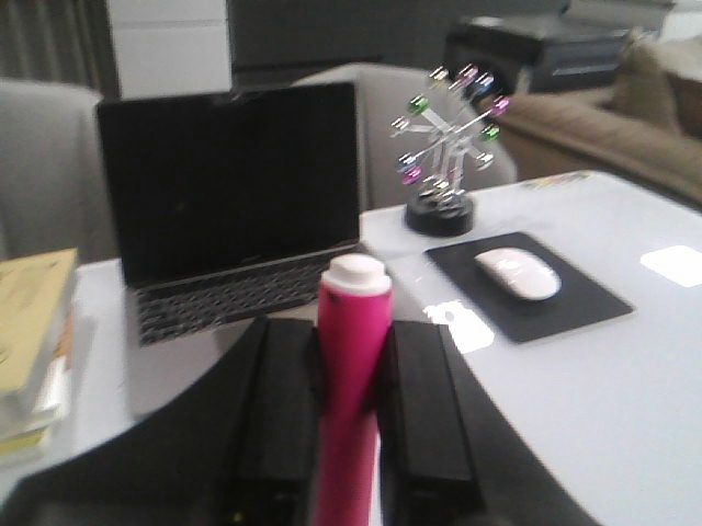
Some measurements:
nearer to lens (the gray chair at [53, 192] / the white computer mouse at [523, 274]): white computer mouse
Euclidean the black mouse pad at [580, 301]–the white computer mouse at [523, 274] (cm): 6.9
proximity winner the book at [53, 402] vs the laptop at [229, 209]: book
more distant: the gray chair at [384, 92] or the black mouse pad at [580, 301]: gray chair
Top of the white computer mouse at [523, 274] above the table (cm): 2.4
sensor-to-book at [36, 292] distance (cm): 50.3
